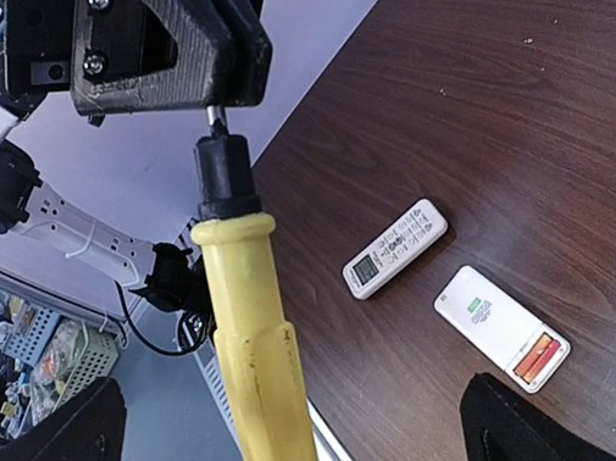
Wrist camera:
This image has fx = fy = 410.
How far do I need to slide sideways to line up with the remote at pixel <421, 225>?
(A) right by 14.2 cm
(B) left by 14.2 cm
A
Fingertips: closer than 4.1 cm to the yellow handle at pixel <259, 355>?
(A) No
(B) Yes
B
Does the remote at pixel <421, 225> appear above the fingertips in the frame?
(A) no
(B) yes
B
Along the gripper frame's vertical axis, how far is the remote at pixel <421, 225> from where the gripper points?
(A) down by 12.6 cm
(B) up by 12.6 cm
A
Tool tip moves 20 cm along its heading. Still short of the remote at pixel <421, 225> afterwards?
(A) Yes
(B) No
A
